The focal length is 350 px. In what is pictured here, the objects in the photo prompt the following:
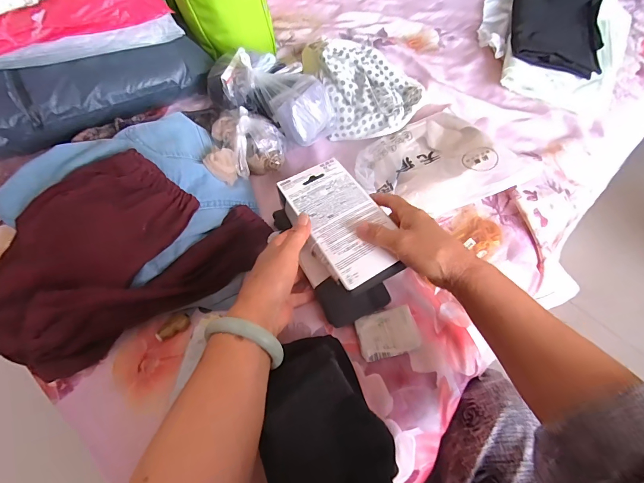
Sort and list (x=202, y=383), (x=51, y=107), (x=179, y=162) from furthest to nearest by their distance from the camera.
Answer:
(x=51, y=107)
(x=179, y=162)
(x=202, y=383)

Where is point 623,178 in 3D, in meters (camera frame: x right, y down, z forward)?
(0.914, -0.191, 1.058)

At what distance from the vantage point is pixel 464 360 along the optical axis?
437 mm

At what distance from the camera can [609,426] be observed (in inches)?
10.06

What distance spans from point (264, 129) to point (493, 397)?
0.48 meters

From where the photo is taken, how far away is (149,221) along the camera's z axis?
0.43m

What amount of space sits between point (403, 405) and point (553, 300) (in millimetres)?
293

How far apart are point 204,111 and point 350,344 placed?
18.35 inches

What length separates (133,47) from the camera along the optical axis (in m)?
0.55

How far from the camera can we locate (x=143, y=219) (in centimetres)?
43.1

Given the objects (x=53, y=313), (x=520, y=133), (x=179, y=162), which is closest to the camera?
(x=53, y=313)

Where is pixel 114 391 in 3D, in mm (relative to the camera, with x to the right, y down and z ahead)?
(-245, 177, 407)

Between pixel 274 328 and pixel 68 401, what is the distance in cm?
28.4

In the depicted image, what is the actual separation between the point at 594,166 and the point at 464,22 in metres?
0.38

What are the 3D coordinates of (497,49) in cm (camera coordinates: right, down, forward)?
(31.8, -34.8, 63.1)

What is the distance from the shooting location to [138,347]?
16.72 inches

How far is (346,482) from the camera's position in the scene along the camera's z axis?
0.953ft

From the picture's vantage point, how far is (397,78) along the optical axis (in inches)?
23.53

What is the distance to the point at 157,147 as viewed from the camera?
47.2 centimetres

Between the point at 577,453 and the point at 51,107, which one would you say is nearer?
the point at 577,453

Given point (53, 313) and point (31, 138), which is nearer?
point (53, 313)

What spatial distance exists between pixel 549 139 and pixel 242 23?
21.62 inches

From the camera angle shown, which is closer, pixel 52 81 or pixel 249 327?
pixel 249 327
